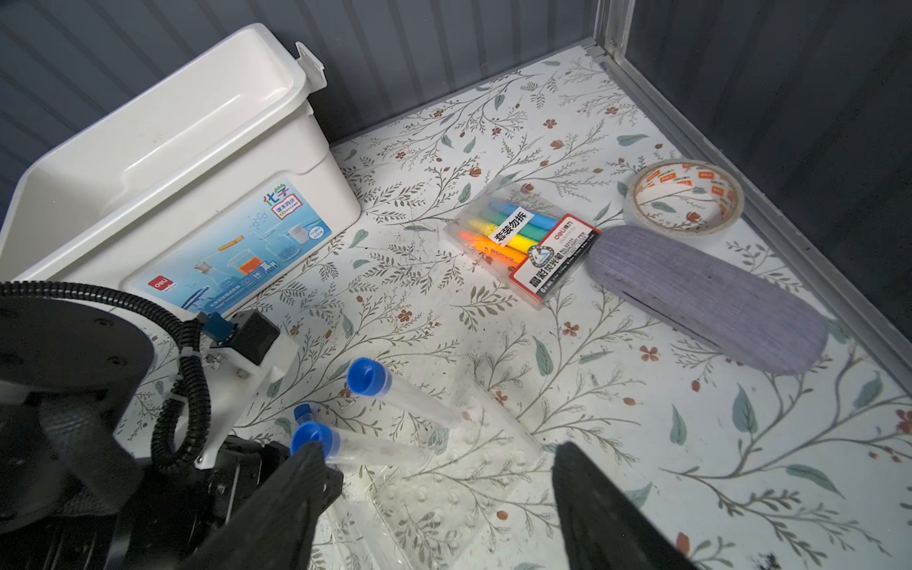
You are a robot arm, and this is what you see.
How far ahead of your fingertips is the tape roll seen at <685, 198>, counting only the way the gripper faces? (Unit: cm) 25.6
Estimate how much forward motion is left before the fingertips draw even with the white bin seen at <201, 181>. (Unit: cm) 23.3
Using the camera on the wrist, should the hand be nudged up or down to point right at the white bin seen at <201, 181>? up
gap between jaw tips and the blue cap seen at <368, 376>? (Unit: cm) 6.1
